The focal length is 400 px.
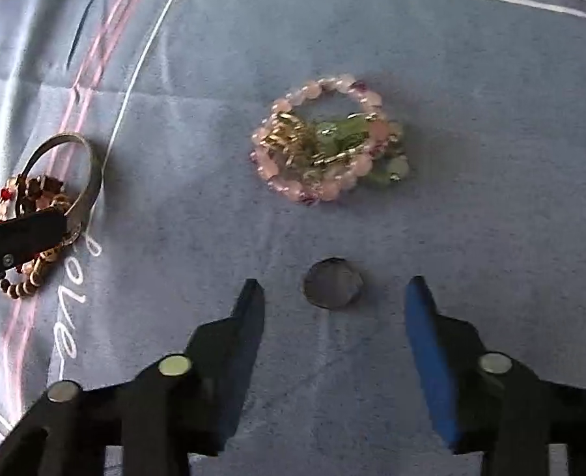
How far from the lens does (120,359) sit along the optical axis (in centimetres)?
16.8

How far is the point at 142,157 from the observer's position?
181 mm

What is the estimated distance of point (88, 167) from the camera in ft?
0.589

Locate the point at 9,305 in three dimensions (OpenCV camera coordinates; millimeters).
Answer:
(-167, 45, 190)

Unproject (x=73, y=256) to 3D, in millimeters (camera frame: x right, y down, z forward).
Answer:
(-112, 13, 183)

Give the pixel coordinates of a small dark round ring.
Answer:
(333,282)

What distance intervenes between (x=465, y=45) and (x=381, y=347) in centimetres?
13.3

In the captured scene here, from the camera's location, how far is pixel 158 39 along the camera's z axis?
0.193m

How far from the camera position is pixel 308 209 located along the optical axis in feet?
0.515

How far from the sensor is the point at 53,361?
177mm

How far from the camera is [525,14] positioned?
145 millimetres

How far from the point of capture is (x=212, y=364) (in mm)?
86

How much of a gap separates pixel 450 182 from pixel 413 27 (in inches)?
3.00

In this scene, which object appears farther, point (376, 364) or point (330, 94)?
point (330, 94)

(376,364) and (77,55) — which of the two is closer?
(376,364)

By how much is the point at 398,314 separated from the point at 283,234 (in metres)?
0.054

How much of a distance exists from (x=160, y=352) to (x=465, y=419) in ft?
0.435

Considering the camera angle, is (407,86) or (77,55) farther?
(77,55)
